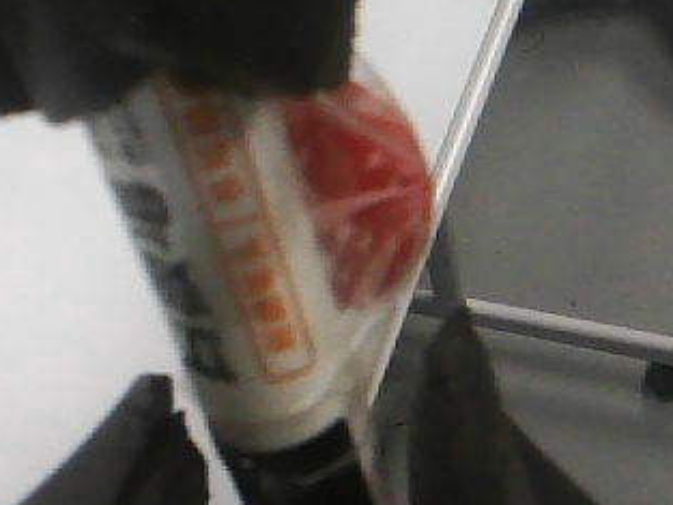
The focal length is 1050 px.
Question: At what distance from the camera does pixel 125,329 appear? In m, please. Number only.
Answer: 0.430

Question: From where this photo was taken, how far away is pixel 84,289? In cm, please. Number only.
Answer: 42.0

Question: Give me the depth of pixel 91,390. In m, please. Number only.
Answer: 0.417

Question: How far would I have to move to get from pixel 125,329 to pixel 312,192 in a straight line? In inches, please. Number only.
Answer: 13.8

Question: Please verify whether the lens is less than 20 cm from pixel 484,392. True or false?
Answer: True.

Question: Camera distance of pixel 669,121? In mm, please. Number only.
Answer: 1638

